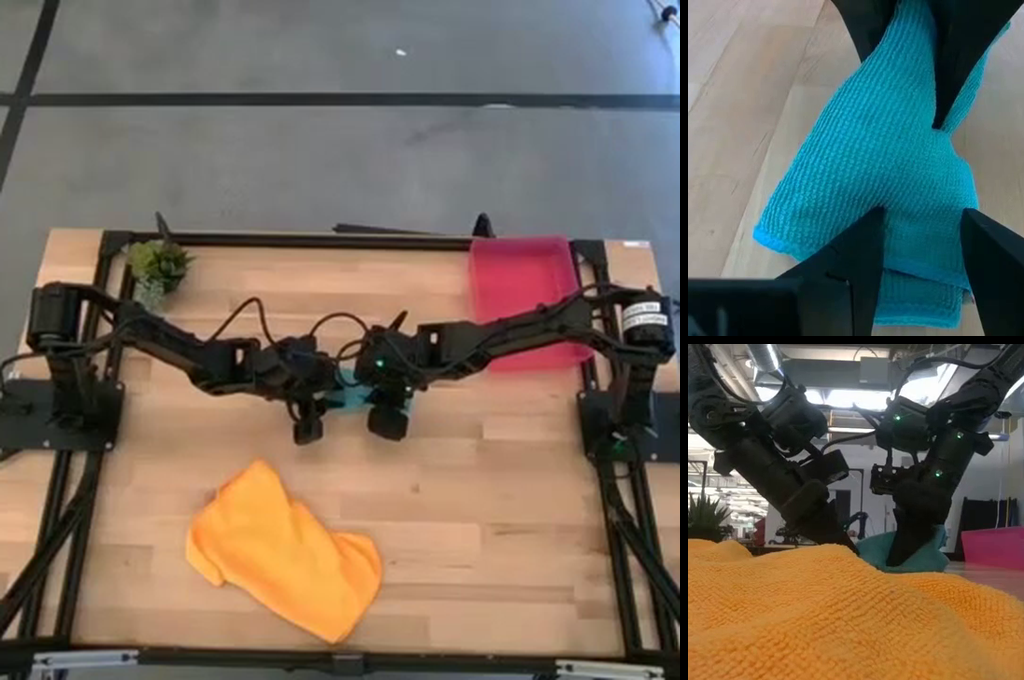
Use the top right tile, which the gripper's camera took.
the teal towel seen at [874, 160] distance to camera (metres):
0.105
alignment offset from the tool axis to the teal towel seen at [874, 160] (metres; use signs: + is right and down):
[-0.018, -0.023]
